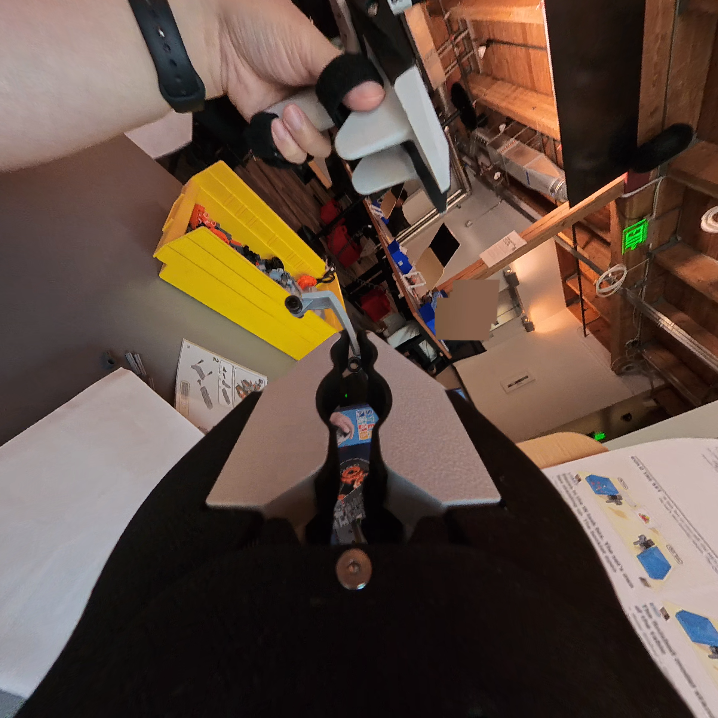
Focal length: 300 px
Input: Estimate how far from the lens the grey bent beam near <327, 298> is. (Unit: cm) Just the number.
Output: 14.2
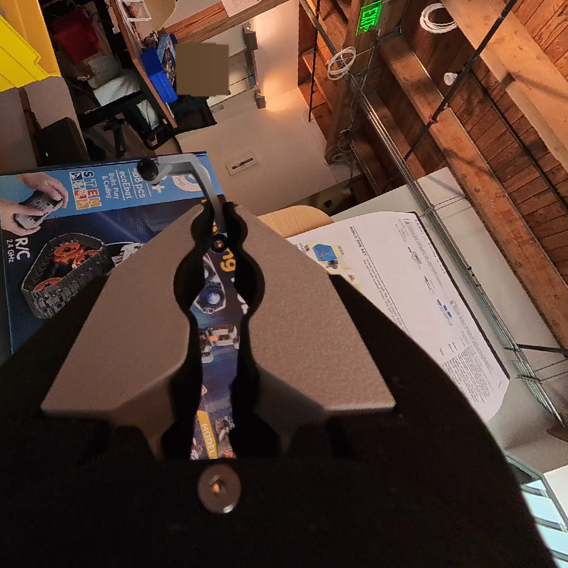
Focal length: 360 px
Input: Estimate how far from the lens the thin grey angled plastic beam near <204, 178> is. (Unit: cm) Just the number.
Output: 13.0
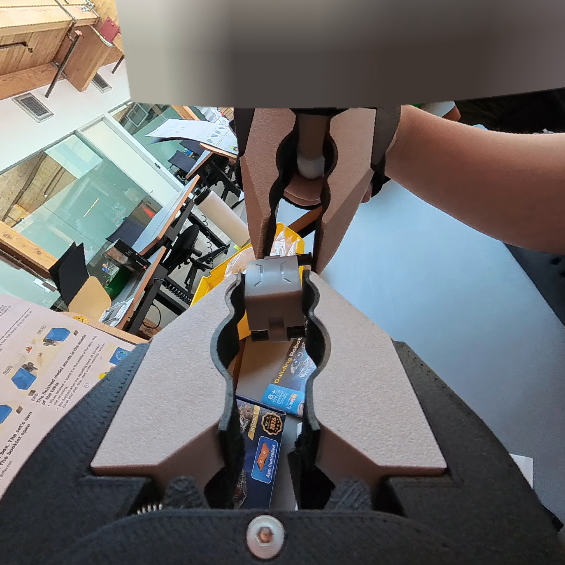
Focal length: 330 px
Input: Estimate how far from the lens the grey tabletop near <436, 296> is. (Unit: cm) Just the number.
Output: 46.1
